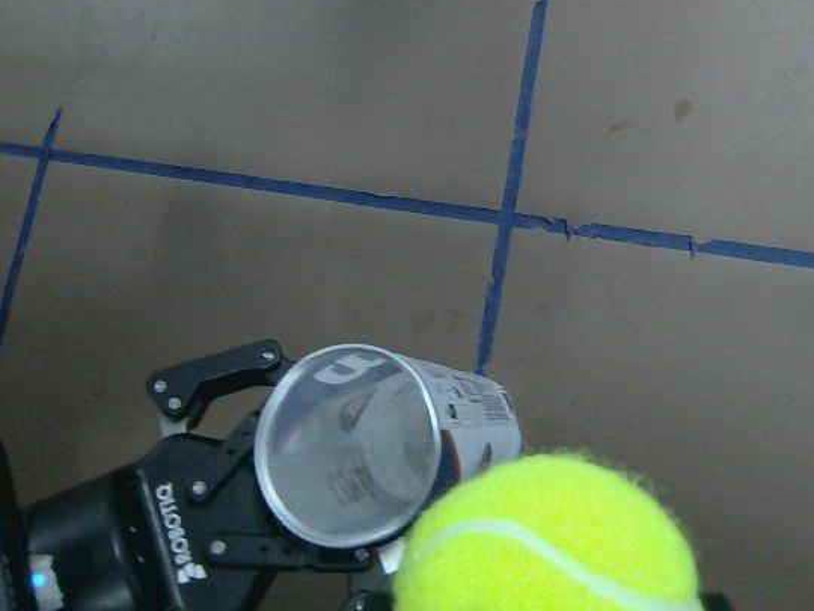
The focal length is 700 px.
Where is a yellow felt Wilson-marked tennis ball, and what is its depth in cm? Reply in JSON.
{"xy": [547, 531], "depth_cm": 15.5}
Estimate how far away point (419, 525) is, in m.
0.17
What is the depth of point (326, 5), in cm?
54.7
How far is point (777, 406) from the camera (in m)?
0.43
